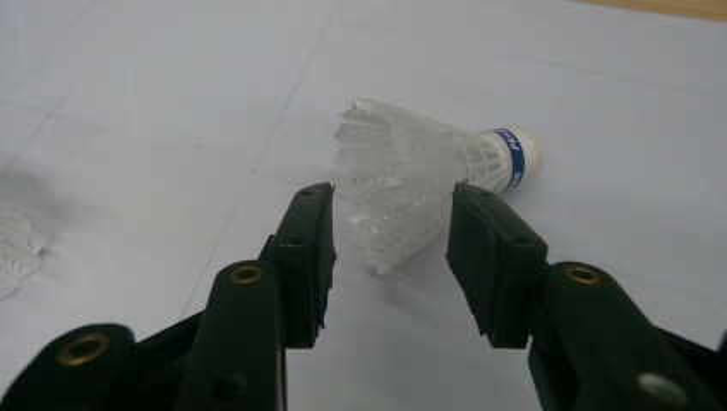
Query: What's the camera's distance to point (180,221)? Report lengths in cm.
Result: I'd say 16.5 cm.
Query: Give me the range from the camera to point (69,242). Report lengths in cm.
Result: 16.4 cm or so.
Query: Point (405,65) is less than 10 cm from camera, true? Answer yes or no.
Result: No.
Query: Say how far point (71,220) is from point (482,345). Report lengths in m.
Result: Straight line: 0.185 m.
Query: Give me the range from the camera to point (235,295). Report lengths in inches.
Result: Point (235,295) sits about 2.6 in away.
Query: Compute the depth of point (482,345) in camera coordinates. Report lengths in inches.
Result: 5.4 in or so.
